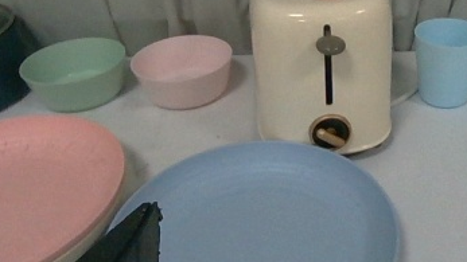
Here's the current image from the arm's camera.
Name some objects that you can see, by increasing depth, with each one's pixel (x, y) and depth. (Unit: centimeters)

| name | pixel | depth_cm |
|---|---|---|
| green bowl | [73, 74] | 67.1 |
| pink bowl | [191, 71] | 67.3 |

